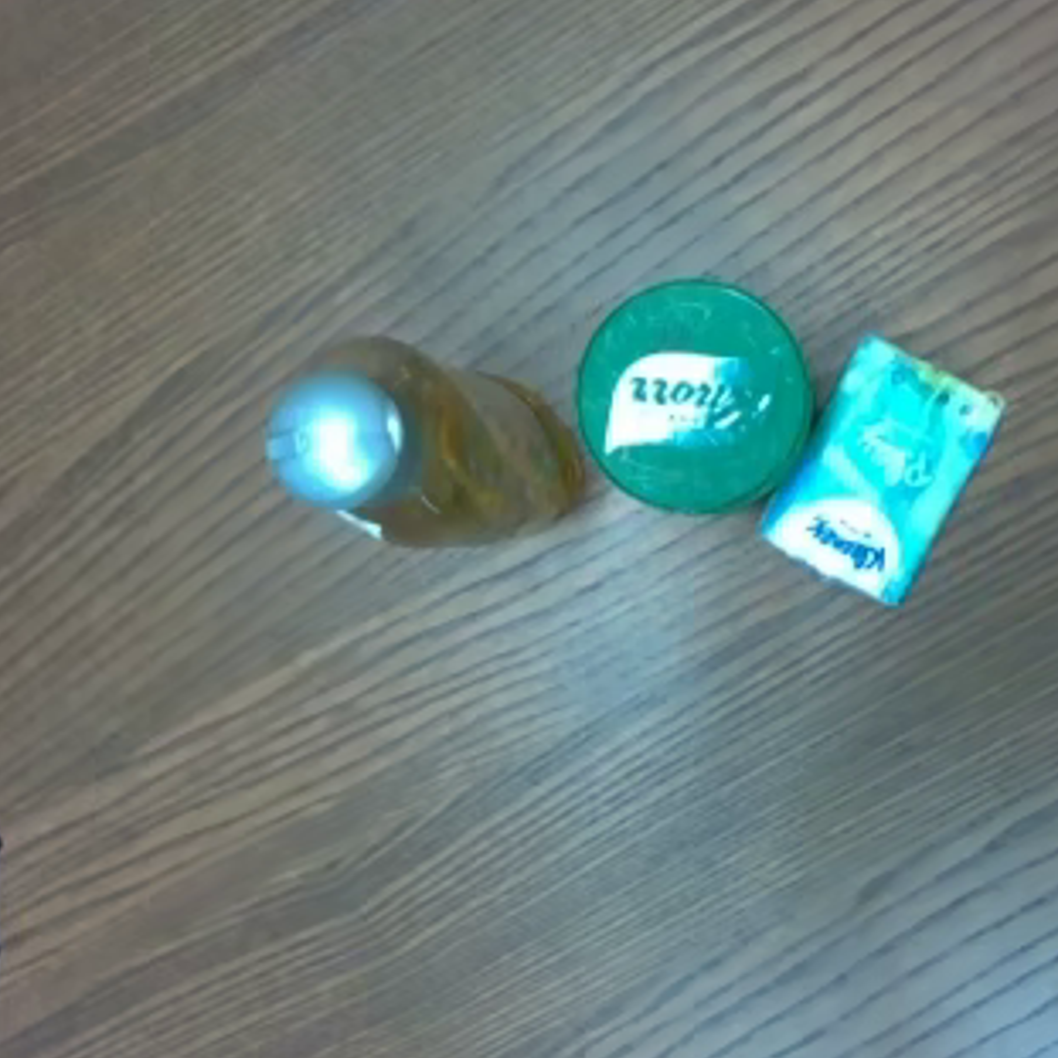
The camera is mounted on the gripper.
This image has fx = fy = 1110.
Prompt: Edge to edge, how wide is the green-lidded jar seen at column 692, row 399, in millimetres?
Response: 64 mm

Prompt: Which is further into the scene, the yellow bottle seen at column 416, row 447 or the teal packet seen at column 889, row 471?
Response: The teal packet

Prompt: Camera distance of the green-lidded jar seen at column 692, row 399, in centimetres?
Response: 29.7 cm

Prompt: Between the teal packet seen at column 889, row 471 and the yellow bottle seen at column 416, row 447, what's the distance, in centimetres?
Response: 17.0 cm

